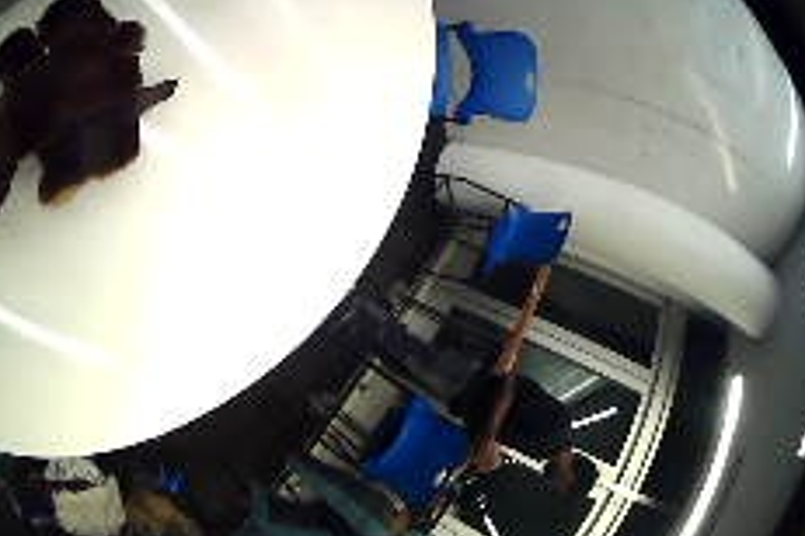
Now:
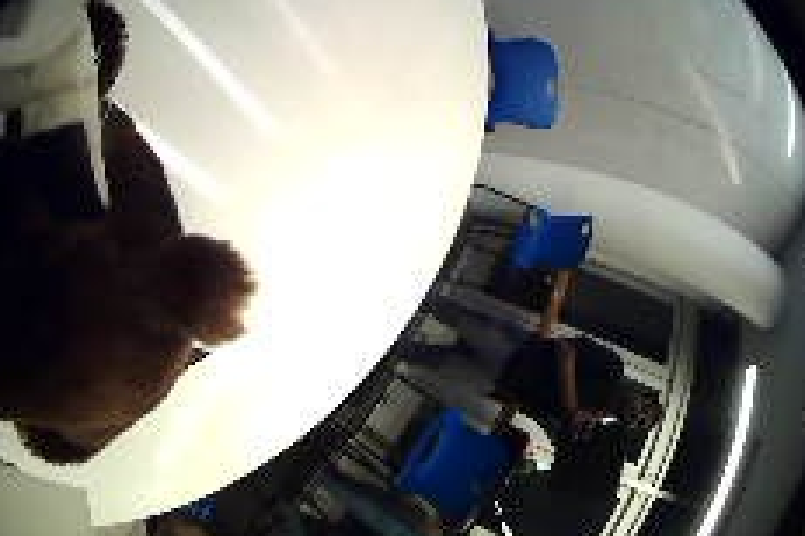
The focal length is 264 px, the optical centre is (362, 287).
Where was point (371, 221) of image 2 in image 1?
[277, 207]
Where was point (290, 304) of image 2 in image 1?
[198, 277]
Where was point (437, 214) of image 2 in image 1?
[363, 201]
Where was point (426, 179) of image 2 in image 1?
[345, 168]
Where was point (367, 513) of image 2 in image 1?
[332, 496]
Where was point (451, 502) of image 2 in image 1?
[414, 490]
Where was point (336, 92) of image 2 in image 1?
[233, 98]
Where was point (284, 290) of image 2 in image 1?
[190, 265]
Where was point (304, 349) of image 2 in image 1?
[217, 318]
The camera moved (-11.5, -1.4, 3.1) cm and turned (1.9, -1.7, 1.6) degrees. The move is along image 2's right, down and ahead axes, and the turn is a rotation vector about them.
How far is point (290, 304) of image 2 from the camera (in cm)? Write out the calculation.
Same point in image 1: (198, 277)
Lens distortion: too large to triangulate
Estimated depth ≈ 25.3 cm
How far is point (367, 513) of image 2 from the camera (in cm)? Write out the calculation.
Same point in image 1: (332, 496)
Lens distortion: too large to triangulate
Estimated depth ≈ 98.7 cm
